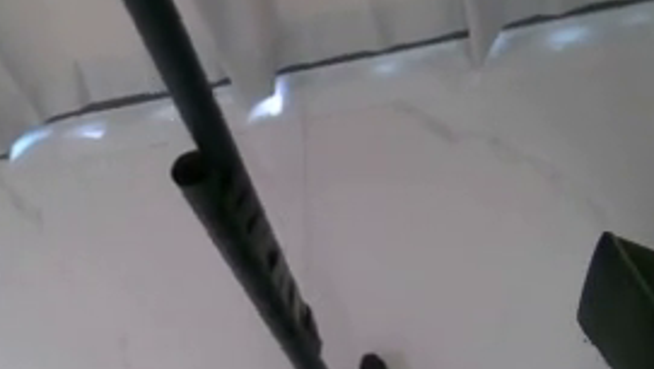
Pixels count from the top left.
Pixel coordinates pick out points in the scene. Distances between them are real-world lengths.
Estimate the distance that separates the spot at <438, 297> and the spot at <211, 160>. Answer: approximately 80.5 centimetres
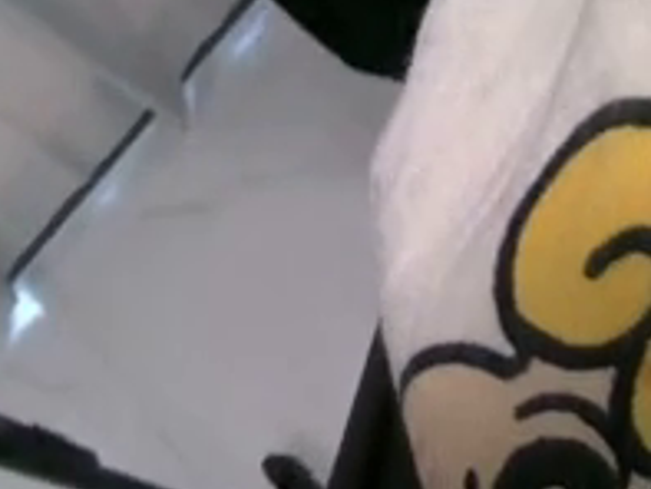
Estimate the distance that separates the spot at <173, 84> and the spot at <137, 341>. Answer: approximately 39.4 centimetres
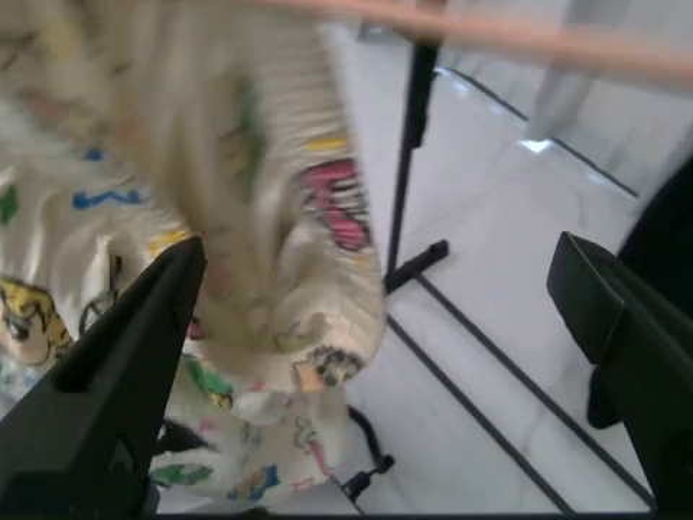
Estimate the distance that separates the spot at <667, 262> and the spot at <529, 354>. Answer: approximately 62.1 centimetres
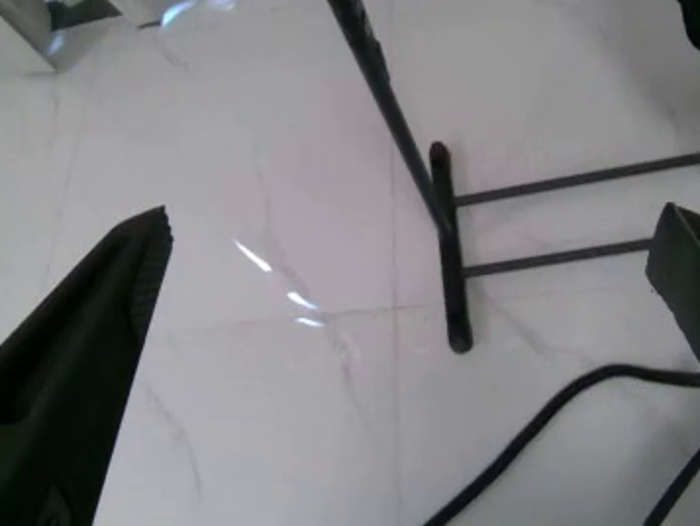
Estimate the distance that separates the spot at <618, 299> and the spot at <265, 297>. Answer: approximately 63.9 centimetres
